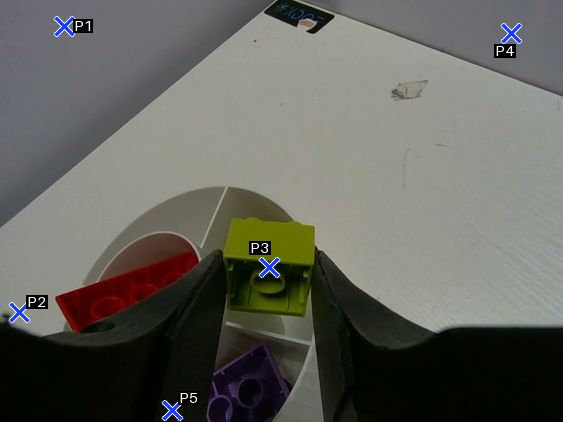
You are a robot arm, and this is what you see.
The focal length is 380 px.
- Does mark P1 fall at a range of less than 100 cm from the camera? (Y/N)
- Y
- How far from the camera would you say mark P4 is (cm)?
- ~27.4 cm
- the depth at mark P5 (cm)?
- ~7.6 cm
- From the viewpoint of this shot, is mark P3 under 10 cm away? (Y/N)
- N
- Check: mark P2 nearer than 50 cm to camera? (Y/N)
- Y
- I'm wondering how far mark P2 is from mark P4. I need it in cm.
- ~49.3 cm
